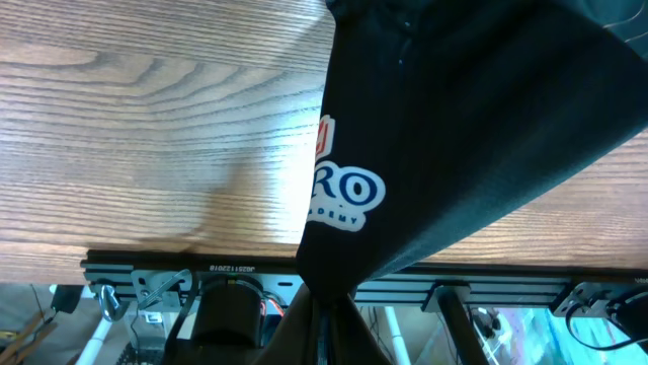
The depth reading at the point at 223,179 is 30.3 cm.
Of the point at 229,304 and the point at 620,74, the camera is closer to the point at 620,74.
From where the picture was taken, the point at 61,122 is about 26.1 cm away.
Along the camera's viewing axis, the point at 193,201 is 31.5 cm out.
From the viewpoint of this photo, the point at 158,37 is 23.2 cm away.
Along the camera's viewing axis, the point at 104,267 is 32.9 cm out.
